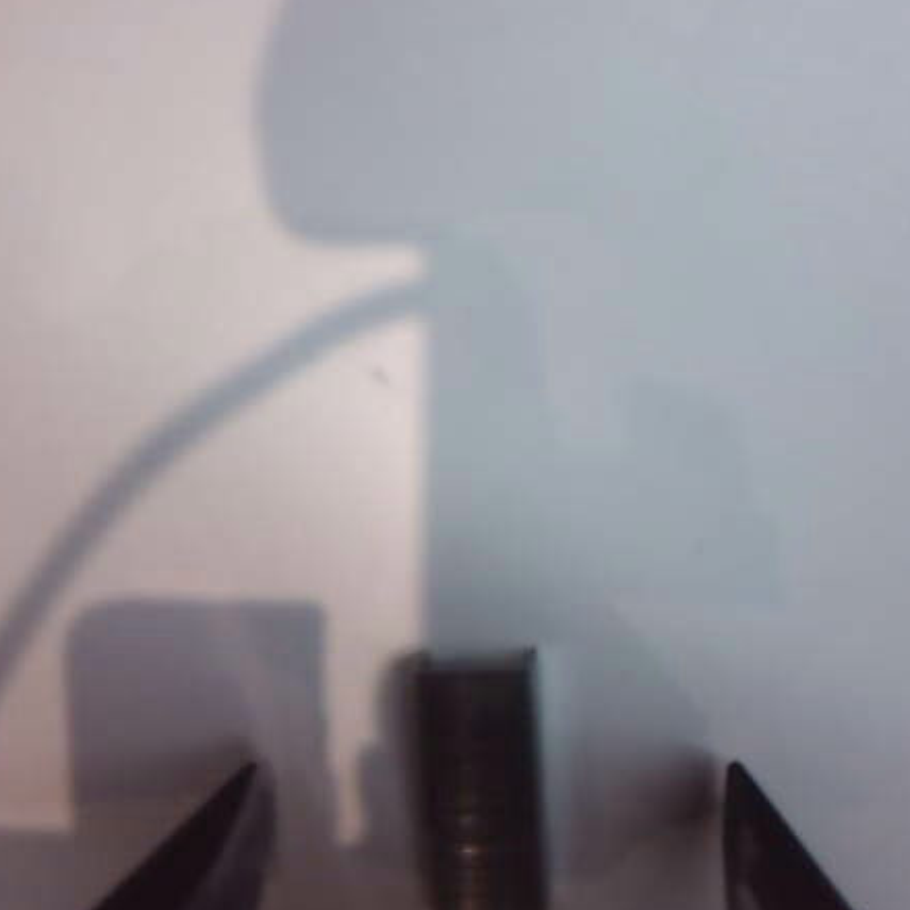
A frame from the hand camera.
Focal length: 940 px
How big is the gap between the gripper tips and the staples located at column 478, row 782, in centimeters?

0.4 cm

